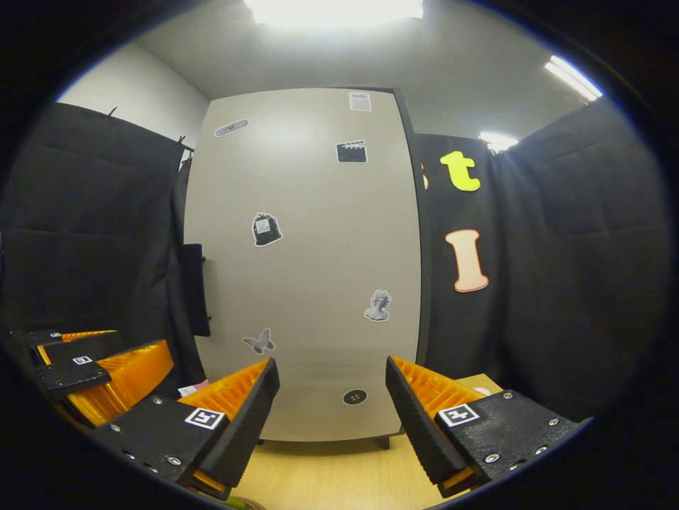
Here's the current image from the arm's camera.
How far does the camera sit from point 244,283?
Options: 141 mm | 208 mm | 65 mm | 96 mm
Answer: 208 mm
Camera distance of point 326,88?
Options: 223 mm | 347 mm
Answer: 223 mm
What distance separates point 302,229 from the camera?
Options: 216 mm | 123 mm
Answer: 216 mm
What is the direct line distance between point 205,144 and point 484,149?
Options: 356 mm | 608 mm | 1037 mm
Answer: 1037 mm
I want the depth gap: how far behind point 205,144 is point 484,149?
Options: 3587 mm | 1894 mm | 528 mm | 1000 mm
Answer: 528 mm
